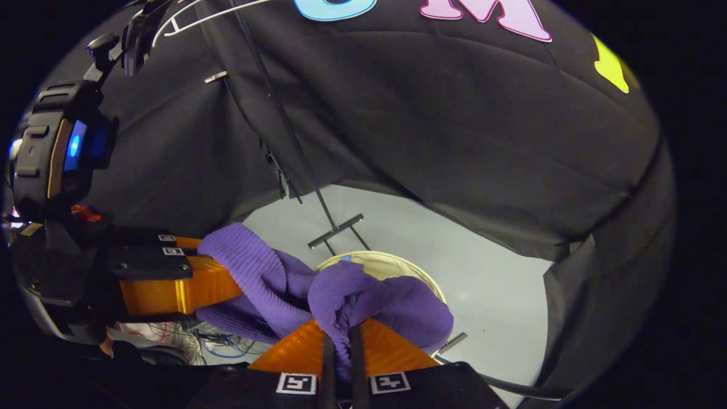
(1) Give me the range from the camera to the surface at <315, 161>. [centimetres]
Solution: The z-distance from the camera to the surface at <315, 161> is 82.8 cm.
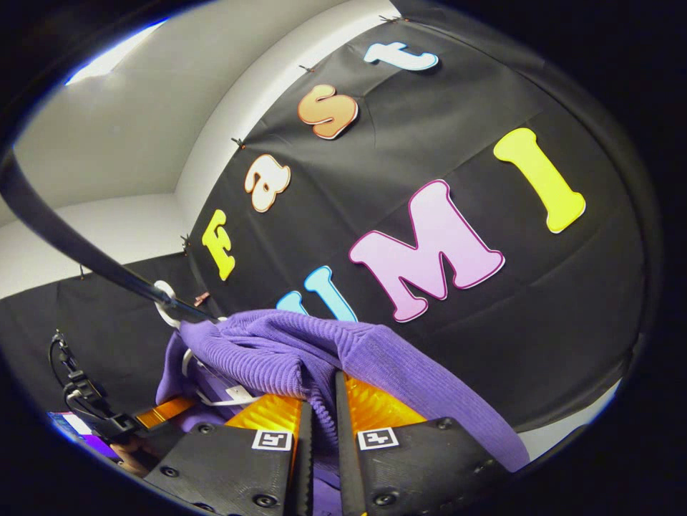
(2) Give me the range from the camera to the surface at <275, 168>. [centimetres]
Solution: The z-distance from the camera to the surface at <275, 168> is 76.6 cm.
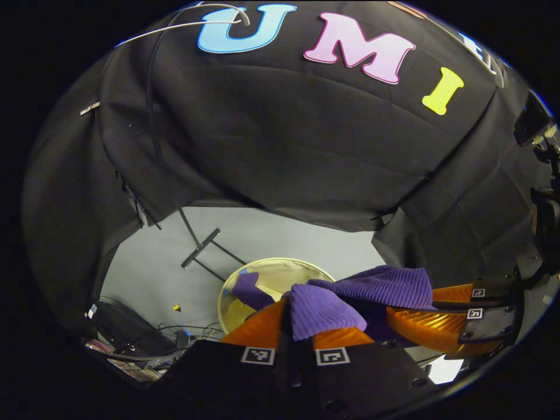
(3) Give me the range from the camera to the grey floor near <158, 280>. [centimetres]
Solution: The z-distance from the camera to the grey floor near <158, 280> is 81.2 cm.
